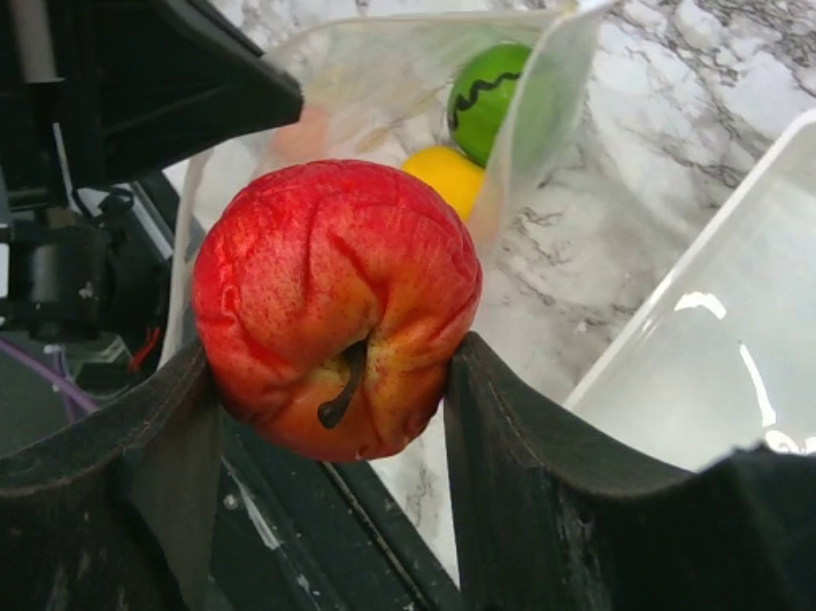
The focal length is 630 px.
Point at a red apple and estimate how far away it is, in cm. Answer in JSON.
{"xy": [339, 271], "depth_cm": 11.6}
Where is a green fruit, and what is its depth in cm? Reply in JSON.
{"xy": [486, 86], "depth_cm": 35.4}
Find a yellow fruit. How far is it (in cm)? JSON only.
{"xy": [442, 168], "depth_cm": 39.2}
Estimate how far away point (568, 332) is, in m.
0.416
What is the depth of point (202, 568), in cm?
10.0
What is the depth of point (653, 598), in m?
0.043
